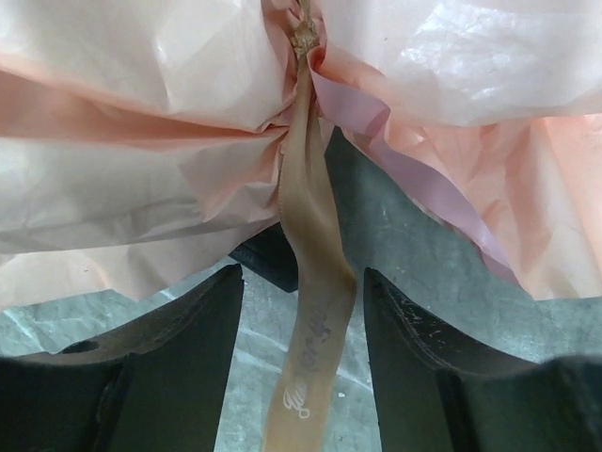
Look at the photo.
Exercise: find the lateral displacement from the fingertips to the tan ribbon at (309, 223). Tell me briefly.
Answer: Should be 3 millimetres right.
